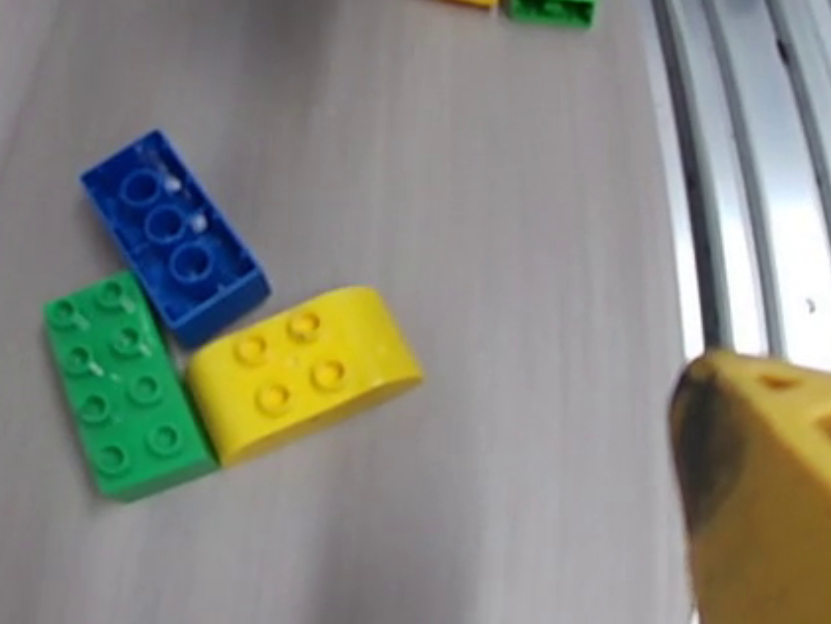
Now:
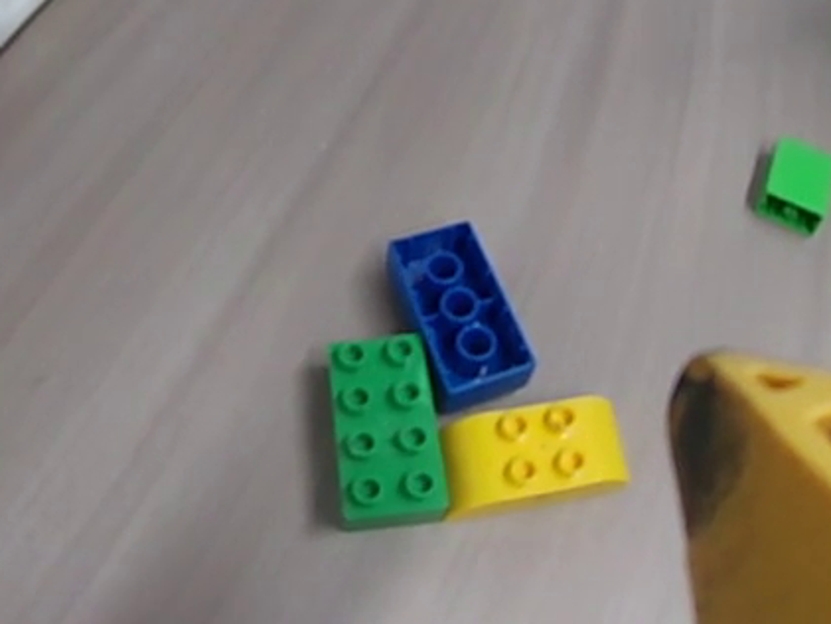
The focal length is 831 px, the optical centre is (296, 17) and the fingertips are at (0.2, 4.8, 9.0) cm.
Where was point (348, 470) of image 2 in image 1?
[89, 440]
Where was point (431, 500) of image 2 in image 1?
[182, 454]
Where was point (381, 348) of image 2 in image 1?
[91, 297]
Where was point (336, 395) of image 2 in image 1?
[59, 360]
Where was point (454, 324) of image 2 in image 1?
[164, 249]
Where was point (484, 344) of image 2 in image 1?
[201, 262]
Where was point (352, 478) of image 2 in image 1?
[93, 449]
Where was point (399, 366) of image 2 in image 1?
[115, 311]
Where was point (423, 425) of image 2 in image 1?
[152, 372]
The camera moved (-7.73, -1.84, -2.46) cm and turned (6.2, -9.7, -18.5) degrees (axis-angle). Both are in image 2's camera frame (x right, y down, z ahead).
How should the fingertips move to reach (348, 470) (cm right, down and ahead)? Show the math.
Same point in image 1: (89, 440)
Lens distortion: too large to triangulate
Depth by eye ≈ 22.3 cm
Right of the camera ≈ 1.6 cm
Down from the camera ≈ 13.8 cm
Offset = (right, down, depth) - fingertips = (1.6, 13.8, 22.3) - (0.2, 4.8, 9.0) = (1.4, 9.0, 13.3) cm
Would the fingertips close on that exact spot? no
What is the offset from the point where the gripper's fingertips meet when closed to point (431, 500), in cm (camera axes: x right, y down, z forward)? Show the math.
Same point in image 1: (182, 454)
Lens distortion: too large to triangulate
Depth by eye ≈ 21.3 cm
Right of the camera ≈ 4.0 cm
Down from the camera ≈ 14.5 cm
Offset = (right, down, depth) - fingertips = (4.0, 14.5, 21.3) - (0.2, 4.8, 9.0) = (3.8, 9.7, 12.3) cm
Would the fingertips close on that exact spot? no
